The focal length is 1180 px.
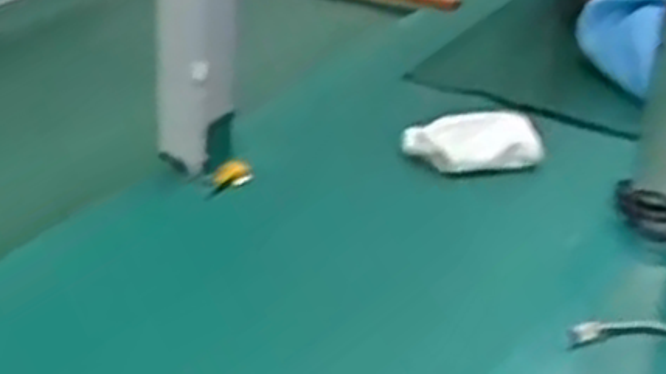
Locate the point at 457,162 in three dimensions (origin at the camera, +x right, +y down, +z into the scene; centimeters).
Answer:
(9.6, -2.0, 91.4)

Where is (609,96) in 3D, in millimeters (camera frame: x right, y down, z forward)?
(242, -79, 1037)

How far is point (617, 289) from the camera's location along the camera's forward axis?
2.549 feet

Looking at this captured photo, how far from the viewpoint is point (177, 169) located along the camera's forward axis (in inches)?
34.61

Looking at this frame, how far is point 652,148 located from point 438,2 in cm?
50.5

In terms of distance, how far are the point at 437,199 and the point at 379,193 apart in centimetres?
4.4

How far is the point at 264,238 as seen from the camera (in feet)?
2.899

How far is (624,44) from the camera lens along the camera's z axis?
1.079 m

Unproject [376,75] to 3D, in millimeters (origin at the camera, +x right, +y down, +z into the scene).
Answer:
(40, -103, 1084)

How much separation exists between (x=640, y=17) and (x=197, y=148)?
44.4 cm

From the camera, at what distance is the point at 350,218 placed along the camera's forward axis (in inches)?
35.19

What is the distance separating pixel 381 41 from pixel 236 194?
14.10 inches

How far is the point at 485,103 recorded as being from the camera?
102.7 centimetres

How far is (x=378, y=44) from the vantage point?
1180mm

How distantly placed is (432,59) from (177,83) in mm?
391

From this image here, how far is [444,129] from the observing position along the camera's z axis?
0.929 metres

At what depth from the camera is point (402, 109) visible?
3.248ft
